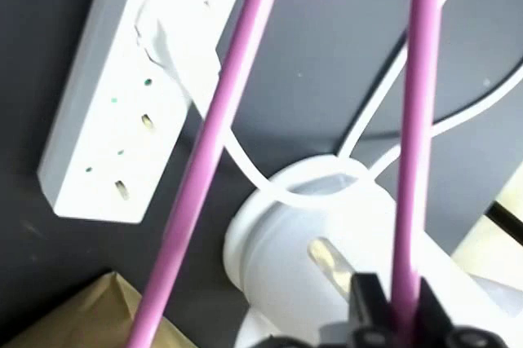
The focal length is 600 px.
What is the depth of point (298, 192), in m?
0.425
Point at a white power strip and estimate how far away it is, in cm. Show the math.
Position in the image: (126, 102)
Endpoints: (76, 51), (186, 97)
Size in pixels = sqrt((186 - 76)^2 + (97 - 51)^2) = 119 px
Physical size: about 5.9 cm
Depth = focal length * physical size / size in pixels = 600 * 5.9 / 119 = 29.7 cm
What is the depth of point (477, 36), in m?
0.445
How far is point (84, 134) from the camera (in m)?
0.305
